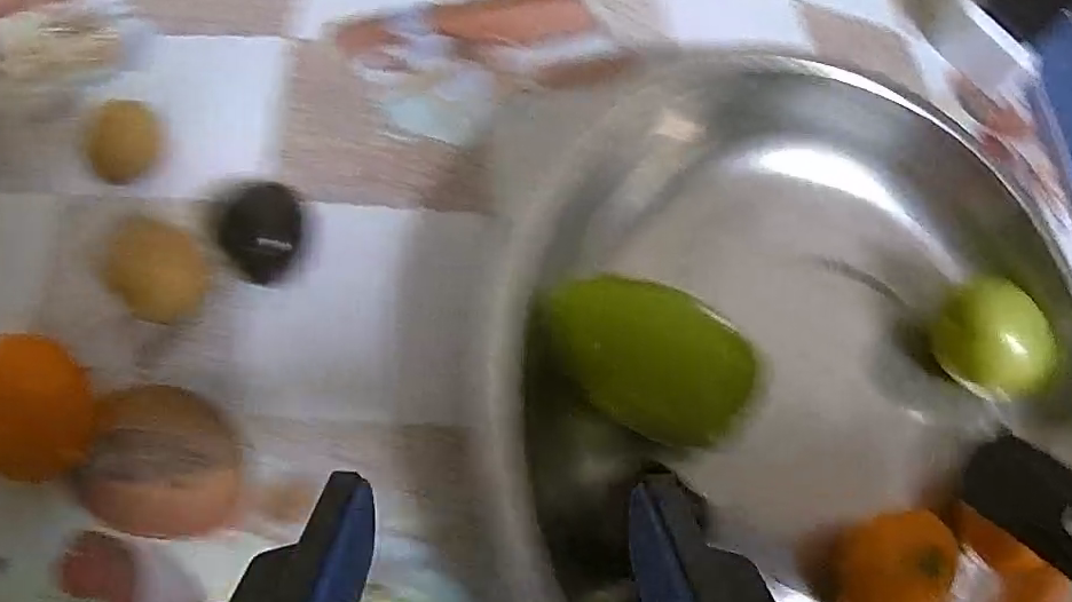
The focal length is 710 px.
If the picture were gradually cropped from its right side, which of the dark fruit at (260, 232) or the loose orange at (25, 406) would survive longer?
the loose orange
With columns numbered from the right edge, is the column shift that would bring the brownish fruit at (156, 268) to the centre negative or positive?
negative
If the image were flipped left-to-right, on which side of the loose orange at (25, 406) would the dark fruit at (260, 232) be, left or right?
left
